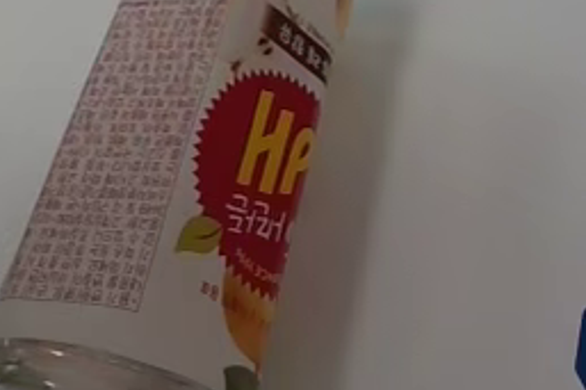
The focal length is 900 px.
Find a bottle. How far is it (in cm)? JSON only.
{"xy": [117, 372], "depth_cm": 18.0}
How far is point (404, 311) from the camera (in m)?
0.233
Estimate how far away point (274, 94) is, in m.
0.226
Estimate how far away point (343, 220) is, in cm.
25.5
